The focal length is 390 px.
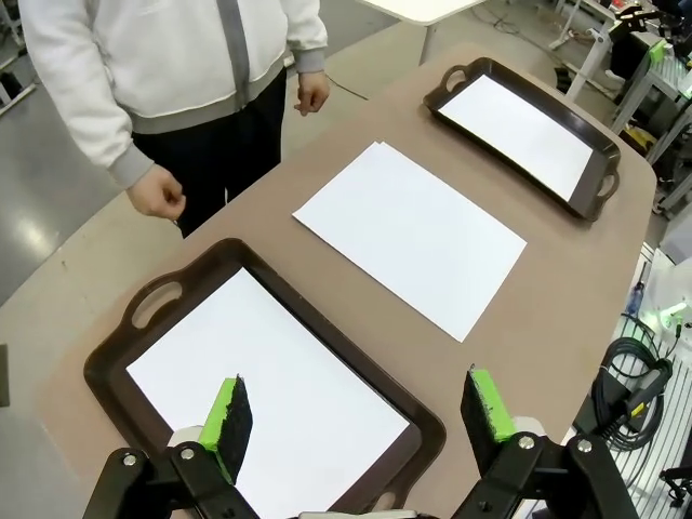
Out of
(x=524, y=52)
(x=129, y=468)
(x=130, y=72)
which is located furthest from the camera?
(x=524, y=52)

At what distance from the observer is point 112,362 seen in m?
0.44

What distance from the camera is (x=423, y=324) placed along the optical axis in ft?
1.67

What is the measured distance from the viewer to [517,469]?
8.1cm

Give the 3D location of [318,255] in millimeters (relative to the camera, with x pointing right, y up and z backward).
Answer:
(-35, 10, -543)

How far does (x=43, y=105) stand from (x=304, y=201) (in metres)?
2.54

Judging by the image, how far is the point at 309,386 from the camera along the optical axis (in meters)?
0.46

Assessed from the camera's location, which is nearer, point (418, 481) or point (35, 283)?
point (418, 481)

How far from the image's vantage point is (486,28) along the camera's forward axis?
249.2 centimetres

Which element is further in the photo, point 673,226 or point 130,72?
point 673,226

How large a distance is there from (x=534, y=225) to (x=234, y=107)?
56.2cm

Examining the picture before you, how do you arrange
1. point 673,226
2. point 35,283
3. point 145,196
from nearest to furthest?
point 145,196, point 35,283, point 673,226

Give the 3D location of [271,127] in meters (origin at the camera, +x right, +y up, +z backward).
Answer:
(-0.154, 0.291, -0.795)

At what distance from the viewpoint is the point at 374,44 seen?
226.8cm

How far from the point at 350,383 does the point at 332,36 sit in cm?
238.0

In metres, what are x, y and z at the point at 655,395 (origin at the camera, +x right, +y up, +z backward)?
(0.626, -0.266, -0.570)

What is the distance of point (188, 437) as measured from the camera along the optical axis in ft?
0.34

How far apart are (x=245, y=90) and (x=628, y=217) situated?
2.534 ft

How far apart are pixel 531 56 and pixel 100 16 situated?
288.8cm

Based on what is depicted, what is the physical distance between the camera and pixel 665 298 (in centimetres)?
66.3

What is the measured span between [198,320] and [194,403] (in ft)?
0.36

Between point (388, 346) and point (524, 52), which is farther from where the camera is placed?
point (524, 52)

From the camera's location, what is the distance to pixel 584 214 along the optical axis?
2.001 ft
